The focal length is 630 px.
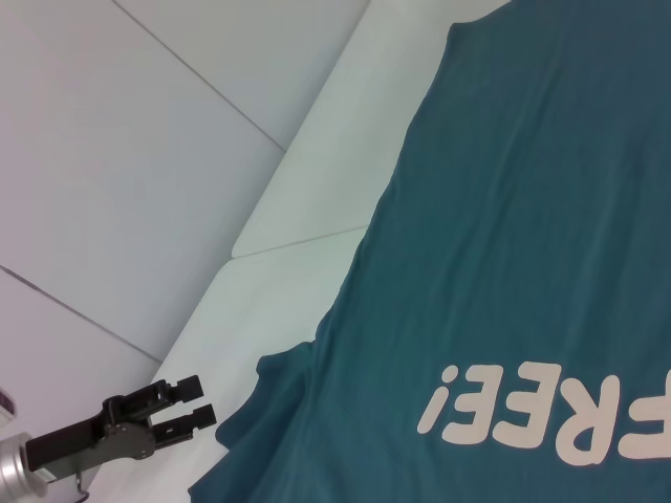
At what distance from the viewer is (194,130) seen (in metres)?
0.940

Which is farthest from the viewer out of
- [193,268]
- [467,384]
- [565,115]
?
[193,268]

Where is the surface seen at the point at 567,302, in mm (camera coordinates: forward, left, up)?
(394, -139, -30)

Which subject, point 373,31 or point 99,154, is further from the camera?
point 373,31

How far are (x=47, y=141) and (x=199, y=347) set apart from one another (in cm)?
33.3

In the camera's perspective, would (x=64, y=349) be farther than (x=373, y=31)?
No

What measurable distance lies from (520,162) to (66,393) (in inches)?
25.32

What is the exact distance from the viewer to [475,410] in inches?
15.66

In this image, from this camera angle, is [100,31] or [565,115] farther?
[100,31]

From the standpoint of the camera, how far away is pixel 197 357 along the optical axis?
0.779m

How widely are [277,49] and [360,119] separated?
26.3 cm

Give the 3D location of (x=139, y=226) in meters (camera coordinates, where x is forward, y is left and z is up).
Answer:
(0.890, 0.281, 0.038)

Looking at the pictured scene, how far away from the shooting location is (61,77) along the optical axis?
2.760 ft

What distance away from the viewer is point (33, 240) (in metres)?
0.815

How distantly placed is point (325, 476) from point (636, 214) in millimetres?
277

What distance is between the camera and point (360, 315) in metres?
0.555

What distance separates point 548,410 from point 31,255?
27.08 inches

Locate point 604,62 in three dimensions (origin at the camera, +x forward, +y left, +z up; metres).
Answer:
(0.513, -0.210, 0.154)

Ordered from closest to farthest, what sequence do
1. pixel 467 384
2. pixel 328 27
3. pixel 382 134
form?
pixel 467 384 < pixel 382 134 < pixel 328 27

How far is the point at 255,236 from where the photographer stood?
2.897 ft

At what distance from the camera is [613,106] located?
0.473 metres

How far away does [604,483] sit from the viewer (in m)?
0.310

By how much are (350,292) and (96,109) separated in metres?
0.493
